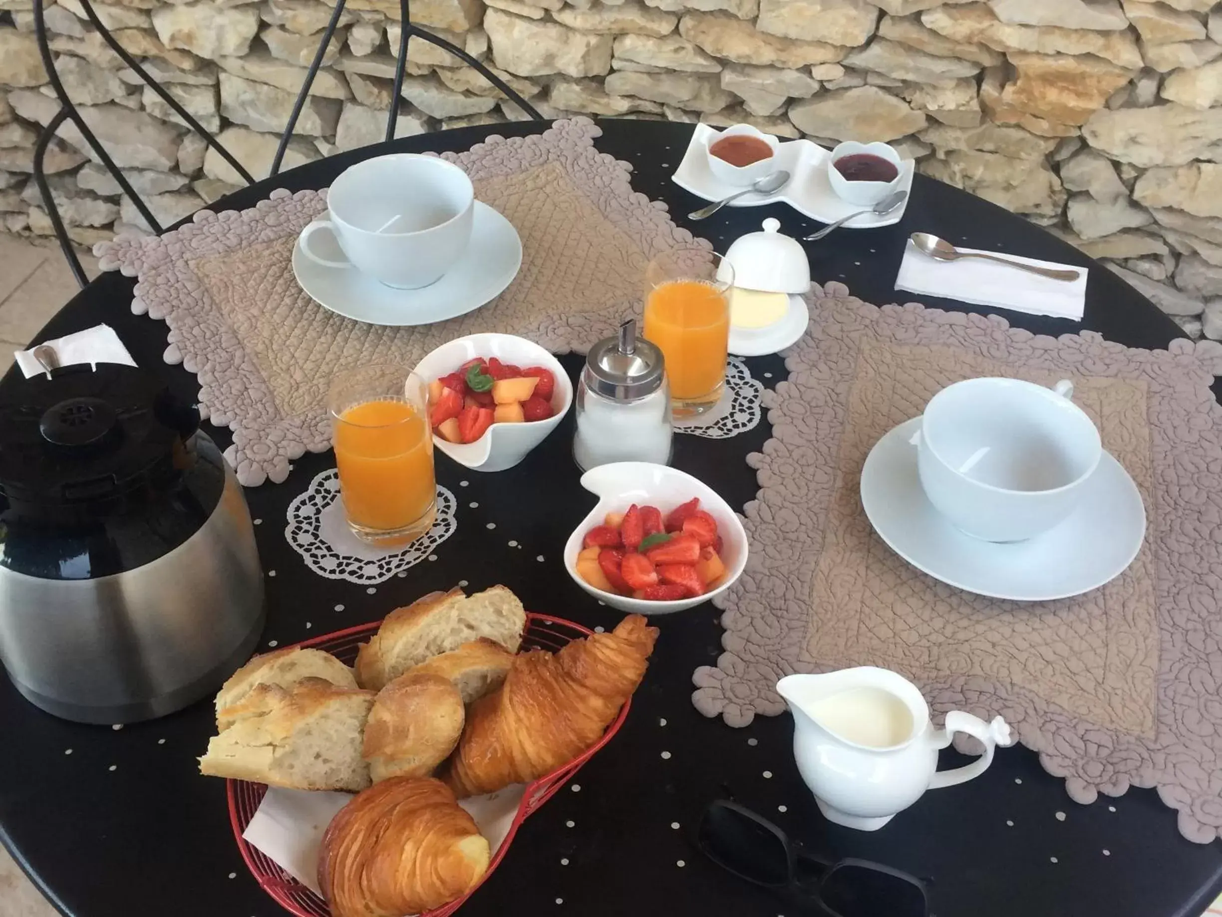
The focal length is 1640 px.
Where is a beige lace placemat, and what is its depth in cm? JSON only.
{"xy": [313, 342], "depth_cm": 114.1}
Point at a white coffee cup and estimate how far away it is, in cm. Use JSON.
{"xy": [1005, 456], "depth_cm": 103.7}
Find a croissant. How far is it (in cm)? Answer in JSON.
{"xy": [550, 708], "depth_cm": 83.9}
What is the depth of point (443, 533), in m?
1.013
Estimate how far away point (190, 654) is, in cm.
89.3
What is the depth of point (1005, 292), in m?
1.206
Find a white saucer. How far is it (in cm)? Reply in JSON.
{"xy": [1004, 564], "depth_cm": 99.1}
